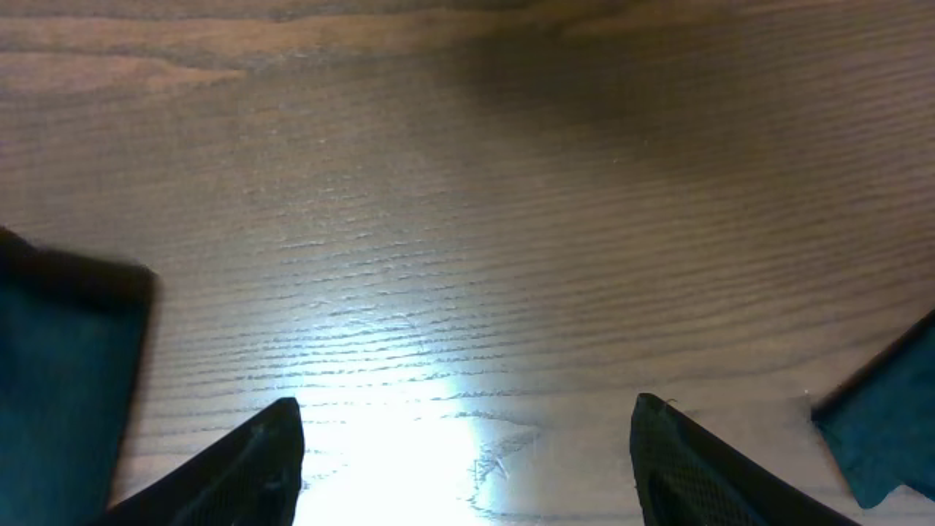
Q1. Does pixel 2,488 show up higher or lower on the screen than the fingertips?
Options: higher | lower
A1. lower

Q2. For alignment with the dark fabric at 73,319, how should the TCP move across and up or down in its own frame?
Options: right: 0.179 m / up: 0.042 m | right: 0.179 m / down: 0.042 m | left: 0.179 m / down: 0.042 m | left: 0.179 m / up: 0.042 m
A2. left: 0.179 m / down: 0.042 m

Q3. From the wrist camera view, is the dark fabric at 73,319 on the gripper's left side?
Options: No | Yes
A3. Yes

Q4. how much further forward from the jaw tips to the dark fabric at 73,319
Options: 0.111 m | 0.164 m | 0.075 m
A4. 0.111 m

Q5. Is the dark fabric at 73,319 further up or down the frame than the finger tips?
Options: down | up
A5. up

